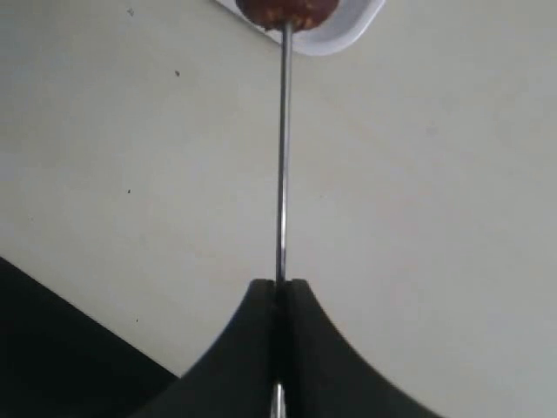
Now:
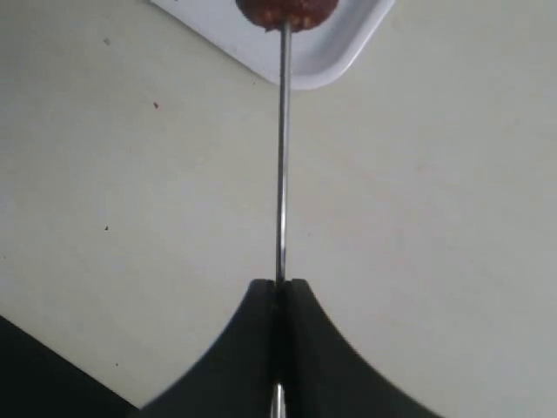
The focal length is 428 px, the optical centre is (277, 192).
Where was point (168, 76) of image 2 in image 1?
[188, 45]
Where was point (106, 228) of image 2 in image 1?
[129, 192]
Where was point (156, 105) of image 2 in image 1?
[177, 74]
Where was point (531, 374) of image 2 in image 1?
[532, 327]
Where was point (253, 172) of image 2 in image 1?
[269, 137]
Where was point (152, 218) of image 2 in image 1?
[173, 181]
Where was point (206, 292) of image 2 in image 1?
[223, 251]
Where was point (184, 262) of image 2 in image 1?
[203, 223]
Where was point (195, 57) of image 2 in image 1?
[214, 26]
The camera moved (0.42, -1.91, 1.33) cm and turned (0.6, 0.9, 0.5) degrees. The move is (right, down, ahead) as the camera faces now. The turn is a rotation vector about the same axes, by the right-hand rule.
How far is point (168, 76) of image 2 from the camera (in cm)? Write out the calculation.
In image 1: (188, 45)
Lens distortion: small
Corrected for the turn = (188, 45) rotated by (-0.6, -0.9, -0.5) degrees = (180, 50)
Disparity in y = 50 - 76 = -26 px
Pixels from centre = 50 - 192 = -142 px
Depth = (focal length * move down - pixels from centre * move ahead) / disparity = (428 * (-1.91) - (-142) * 1.33) / (-26) = (-817.48 - (-188.86)) / (-26) = -628.62 / (-26) = 24.2 cm
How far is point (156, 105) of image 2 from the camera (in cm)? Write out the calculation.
In image 1: (177, 74)
Lens distortion: small
Corrected for the turn = (177, 74) rotated by (-0.6, -0.9, -0.5) degrees = (169, 79)
Disparity in y = 79 - 105 = -26 px
Pixels from centre = 79 - 192 = -113 px
Depth = (focal length * move down - pixels from centre * move ahead) / disparity = (428 * (-1.91) - (-113) * 1.33) / (-26) = (-817.48 - (-150.29)) / (-26) = -667.19 / (-26) = 25.7 cm
